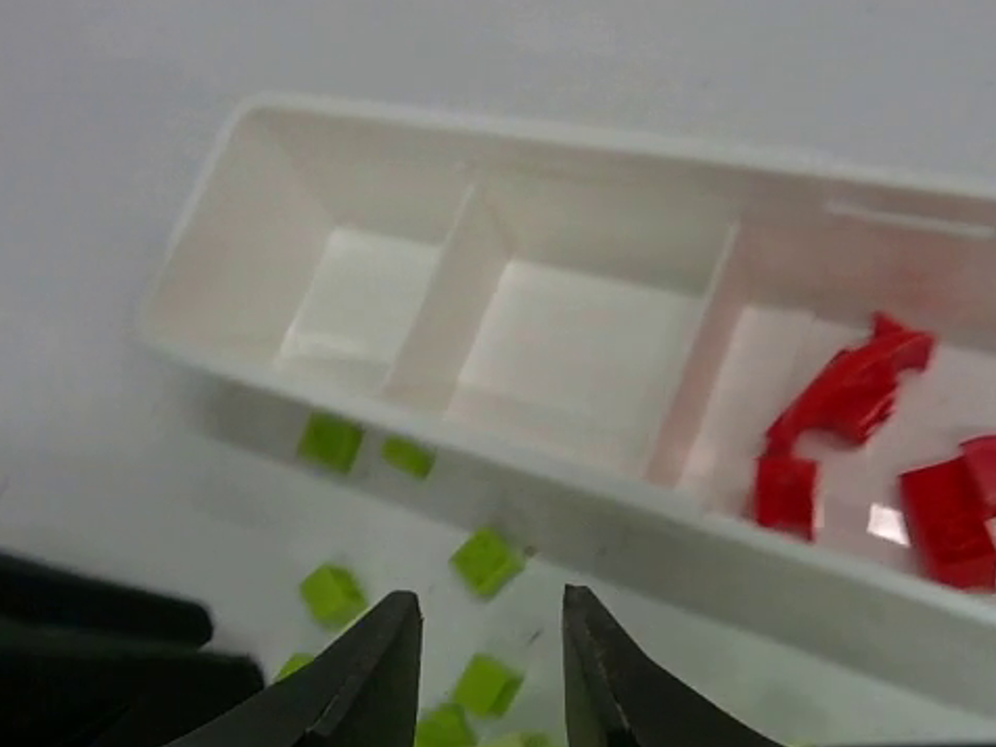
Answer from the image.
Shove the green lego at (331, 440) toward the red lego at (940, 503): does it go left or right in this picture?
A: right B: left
A
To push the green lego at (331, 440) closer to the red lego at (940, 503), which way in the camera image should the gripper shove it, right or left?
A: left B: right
B
